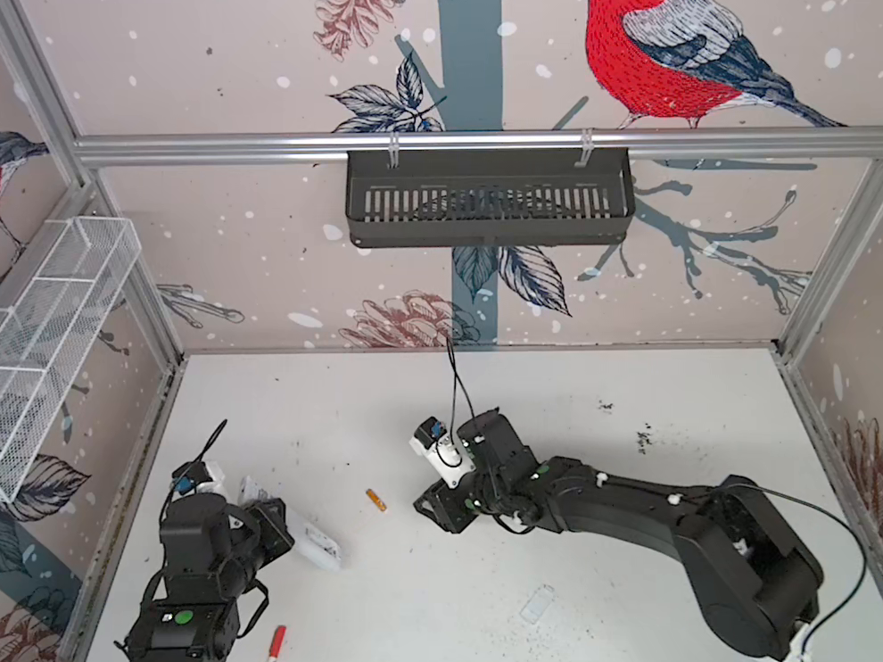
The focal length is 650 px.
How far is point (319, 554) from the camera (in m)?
0.875
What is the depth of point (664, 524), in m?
0.574
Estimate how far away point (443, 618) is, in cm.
90.7
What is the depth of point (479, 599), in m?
0.922
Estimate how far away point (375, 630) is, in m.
0.900
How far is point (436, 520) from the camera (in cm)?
89.4
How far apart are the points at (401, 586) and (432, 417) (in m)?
0.255
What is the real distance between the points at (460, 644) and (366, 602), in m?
0.147
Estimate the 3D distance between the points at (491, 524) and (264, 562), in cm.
29.6
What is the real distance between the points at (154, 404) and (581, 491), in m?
0.913
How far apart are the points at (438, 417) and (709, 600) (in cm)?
42.7
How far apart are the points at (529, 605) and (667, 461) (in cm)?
36.4
